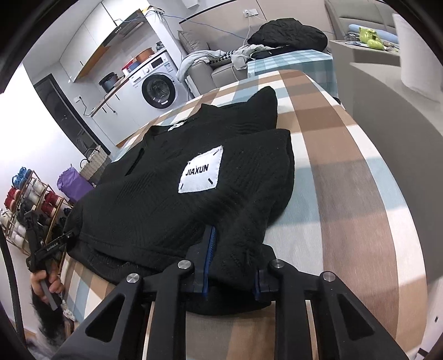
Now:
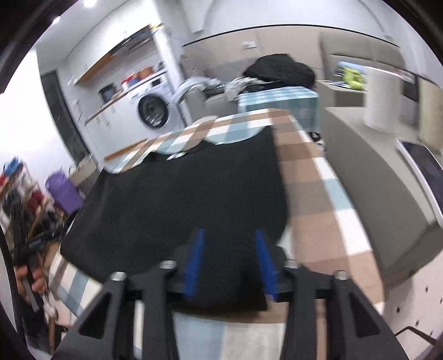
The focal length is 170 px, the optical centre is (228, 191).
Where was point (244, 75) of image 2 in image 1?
[249, 42]
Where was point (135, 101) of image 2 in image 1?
[138, 84]
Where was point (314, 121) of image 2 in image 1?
[332, 85]
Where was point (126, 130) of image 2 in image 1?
[134, 114]
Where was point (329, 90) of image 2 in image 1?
[347, 49]
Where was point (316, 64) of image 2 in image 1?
[325, 27]
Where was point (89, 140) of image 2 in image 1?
[98, 131]
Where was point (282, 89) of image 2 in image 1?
[293, 53]
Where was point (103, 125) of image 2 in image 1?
[110, 114]
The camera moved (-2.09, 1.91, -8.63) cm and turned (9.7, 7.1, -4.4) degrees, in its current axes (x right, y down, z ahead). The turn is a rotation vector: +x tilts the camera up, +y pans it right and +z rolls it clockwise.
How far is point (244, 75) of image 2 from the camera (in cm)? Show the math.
In image 1: (249, 42)
Lens distortion: too large to triangulate
Depth by eye ≈ 170.3 cm
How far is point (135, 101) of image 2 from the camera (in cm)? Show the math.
In image 1: (138, 84)
Lens distortion: too large to triangulate
Depth by eye ≈ 202.4 cm
